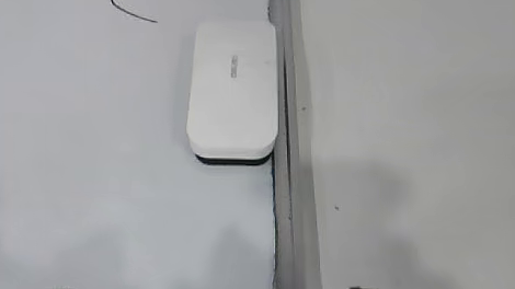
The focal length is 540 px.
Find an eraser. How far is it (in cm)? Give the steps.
Location: (232, 90)
Endpoints: (190, 91), (277, 91)
Apparent size = 277 - 190 = 87 px
True size ≈ 6.2 cm
Depth = focal length · true size / apparent size = 540 · 6.2 / 87 = 38.5 cm
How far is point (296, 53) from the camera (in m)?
0.452
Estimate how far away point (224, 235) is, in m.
0.348
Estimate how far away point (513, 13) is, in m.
0.474
